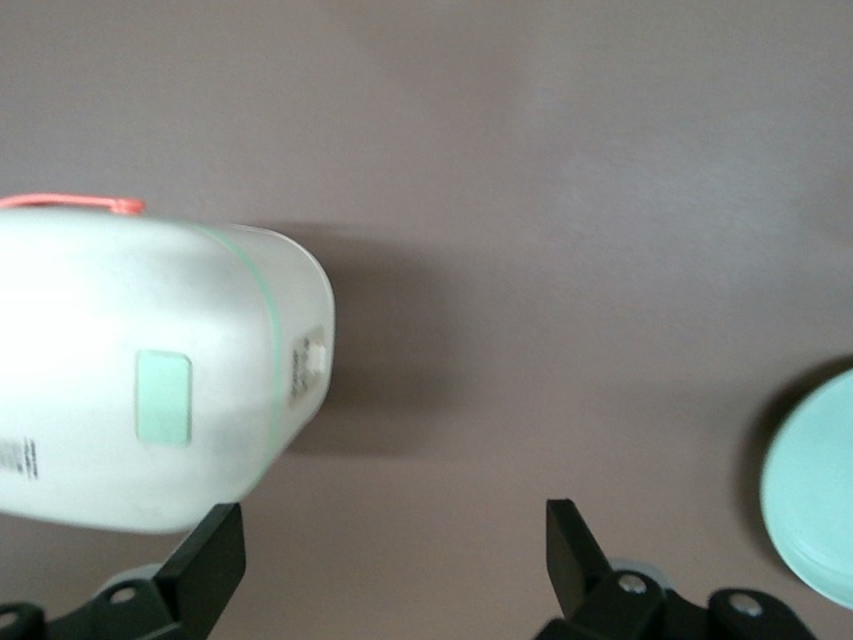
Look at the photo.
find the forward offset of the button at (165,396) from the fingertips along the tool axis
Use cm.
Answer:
8.2
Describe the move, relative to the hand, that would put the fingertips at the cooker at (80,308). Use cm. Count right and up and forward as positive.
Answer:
-15.1, 4.9, 8.2
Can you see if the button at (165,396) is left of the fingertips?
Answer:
yes
